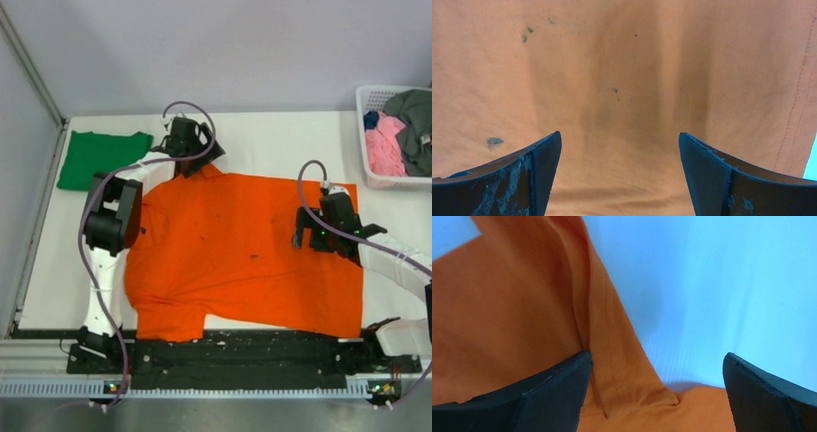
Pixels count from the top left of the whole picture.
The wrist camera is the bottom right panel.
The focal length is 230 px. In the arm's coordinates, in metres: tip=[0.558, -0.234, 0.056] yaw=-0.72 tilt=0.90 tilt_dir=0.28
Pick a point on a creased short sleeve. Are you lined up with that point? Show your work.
Creased short sleeve: at (607, 339)
Going straight down, the gripper lands at: (635, 350)
Error right in the picture ≈ -0.022 m
Error up in the picture ≈ 0.011 m
Picture right, in the arm's axes = (cos(yaw), sin(yaw)) = (cos(-0.72), sin(-0.72)) = (0.752, -0.659)
Picture up, in the arm's axes = (-sin(yaw), cos(yaw)) = (0.659, 0.752)
Move = error right * picture right + error up * picture up = -0.022 * (0.752, -0.659) + 0.011 * (0.659, 0.752) = (-0.009, 0.023) m
Goal = tip + move = (0.558, -0.234) + (-0.009, 0.023) = (0.549, -0.211) m
Distance to move = sqrt((-0.009)^2 + 0.023^2) = 0.025 m
Lined up (within 0.02 m)? 0.025 >= 0.02, so no
